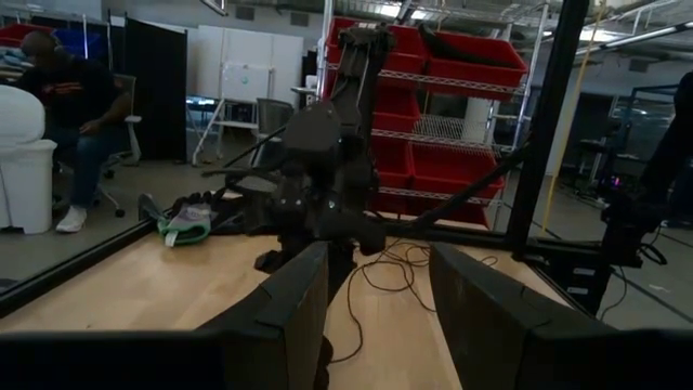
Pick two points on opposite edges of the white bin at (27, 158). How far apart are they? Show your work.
Actual span ≈ 59.5 cm
Opposite edges: (28, 144), (28, 233)
Apparent span = 233 - 144 = 89 px
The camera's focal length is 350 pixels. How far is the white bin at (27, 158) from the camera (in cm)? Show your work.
Depth = focal length · actual span / apparent span = 350 · 59.5 / 89 = 234.0 cm
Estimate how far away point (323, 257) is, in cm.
9.3
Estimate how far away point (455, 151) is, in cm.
208.7
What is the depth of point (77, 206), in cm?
251.3
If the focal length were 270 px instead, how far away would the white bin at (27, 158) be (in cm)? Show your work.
Depth = focal length · actual span / apparent span = 270 · 59.5 / 89 = 180.5 cm
